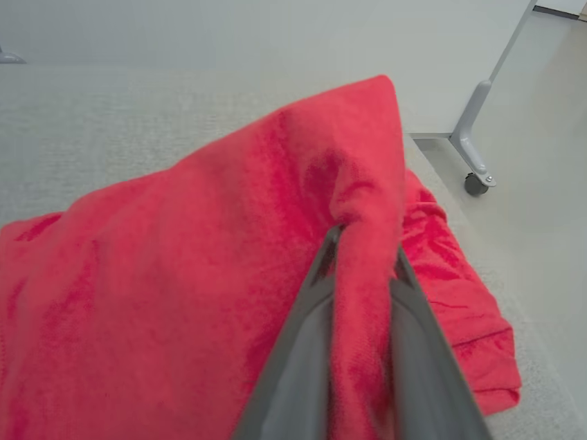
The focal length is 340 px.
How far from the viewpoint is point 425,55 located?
0.68m

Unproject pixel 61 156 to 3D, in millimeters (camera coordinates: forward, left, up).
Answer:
(261, 161, 45)

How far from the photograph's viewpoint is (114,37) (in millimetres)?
576

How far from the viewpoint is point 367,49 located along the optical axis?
650 millimetres

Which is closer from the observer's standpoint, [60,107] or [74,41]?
[60,107]

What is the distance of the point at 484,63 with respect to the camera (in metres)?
0.71

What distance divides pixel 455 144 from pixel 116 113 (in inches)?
32.11

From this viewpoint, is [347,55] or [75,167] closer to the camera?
[75,167]

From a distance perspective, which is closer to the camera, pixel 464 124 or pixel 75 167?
pixel 75 167

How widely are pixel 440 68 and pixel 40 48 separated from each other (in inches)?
28.97

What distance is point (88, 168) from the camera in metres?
0.26

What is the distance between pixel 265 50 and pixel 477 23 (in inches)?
17.46

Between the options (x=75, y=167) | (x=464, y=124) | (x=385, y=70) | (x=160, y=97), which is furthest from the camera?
(x=464, y=124)

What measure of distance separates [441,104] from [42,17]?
2.531 ft

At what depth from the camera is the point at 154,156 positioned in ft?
0.90

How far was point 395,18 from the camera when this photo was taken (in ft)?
2.00

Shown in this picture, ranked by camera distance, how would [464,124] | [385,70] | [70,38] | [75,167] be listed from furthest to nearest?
[464,124] → [385,70] → [70,38] → [75,167]

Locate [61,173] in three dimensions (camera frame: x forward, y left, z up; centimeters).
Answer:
(25.0, 15.4, 3.1)

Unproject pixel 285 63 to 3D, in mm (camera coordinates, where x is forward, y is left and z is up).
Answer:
(646, 15, 298)

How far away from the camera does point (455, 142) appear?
2.826 feet

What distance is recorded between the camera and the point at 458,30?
64.6 cm

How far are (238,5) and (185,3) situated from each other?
0.08 m

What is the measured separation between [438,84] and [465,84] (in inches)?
3.07
